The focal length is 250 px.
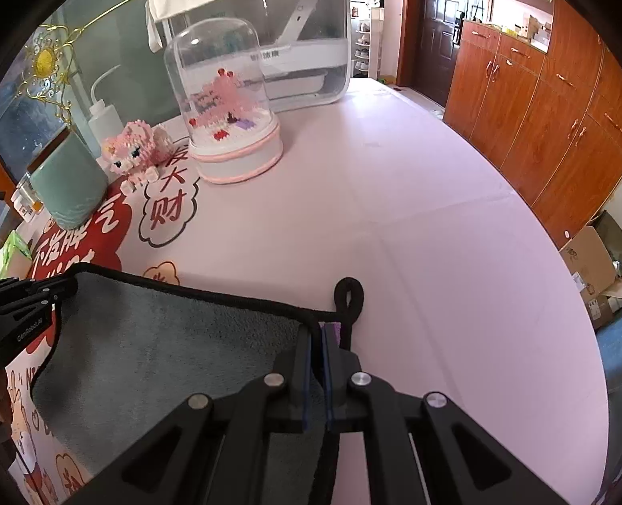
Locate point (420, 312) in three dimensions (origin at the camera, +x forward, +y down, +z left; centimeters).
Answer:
(15.6, 4.2, -7.7)

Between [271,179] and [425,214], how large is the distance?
6.06 inches

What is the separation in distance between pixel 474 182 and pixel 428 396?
262 mm

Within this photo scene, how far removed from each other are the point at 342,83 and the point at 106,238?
396mm

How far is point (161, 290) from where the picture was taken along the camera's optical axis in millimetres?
167

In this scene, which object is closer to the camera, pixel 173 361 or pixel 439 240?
pixel 173 361

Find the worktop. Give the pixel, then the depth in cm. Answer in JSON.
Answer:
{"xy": [414, 216], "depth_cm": 20.5}

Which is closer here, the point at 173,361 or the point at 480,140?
the point at 173,361

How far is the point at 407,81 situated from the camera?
7.287ft

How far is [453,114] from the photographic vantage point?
144.3 cm

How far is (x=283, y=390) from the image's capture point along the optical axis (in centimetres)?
7.2

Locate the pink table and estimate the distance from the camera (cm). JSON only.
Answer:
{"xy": [394, 192], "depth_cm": 22.2}

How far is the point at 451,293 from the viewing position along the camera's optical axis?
0.532ft

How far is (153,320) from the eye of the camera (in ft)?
0.516

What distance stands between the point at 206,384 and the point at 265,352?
0.155 ft

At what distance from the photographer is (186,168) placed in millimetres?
272

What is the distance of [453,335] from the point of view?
145mm

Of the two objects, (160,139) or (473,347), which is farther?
(160,139)

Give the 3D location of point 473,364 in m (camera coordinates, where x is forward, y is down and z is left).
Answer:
(0.131, 0.077, -0.115)
